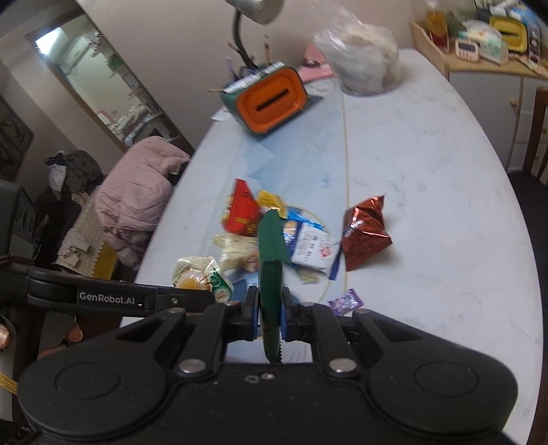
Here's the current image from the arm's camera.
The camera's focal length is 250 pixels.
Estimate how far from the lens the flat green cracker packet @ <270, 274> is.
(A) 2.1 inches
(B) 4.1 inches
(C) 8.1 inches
(B) 4.1 inches

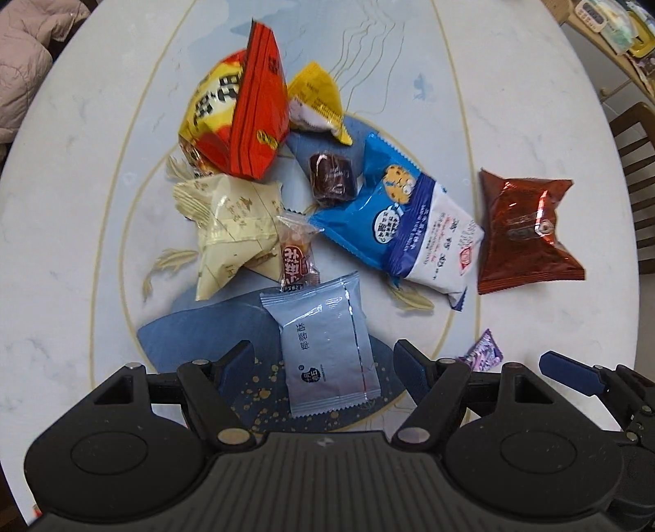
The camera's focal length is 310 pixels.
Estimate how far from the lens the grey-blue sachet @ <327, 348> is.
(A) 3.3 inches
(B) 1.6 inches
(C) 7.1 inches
(C) 7.1 inches

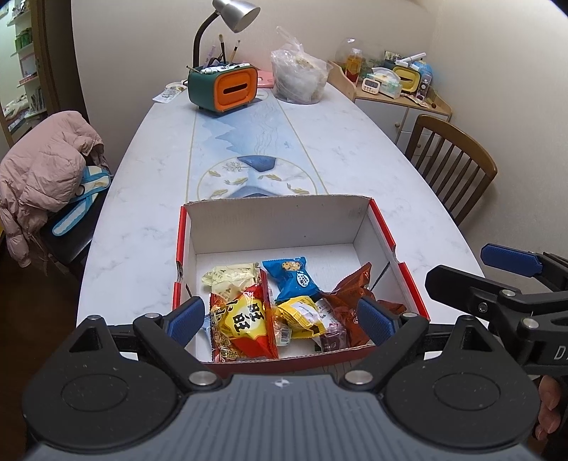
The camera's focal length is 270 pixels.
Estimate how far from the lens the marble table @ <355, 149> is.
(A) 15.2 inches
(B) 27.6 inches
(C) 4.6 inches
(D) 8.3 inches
(B) 27.6 inches

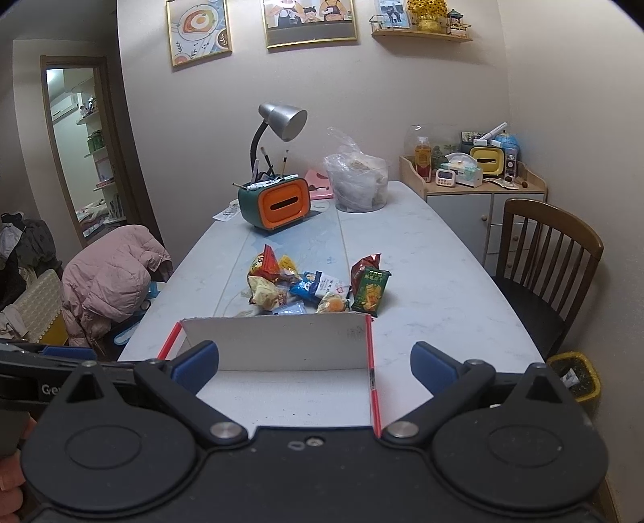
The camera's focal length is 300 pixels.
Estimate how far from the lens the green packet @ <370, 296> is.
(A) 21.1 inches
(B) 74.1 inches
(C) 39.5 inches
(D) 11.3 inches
(A) 21.1 inches

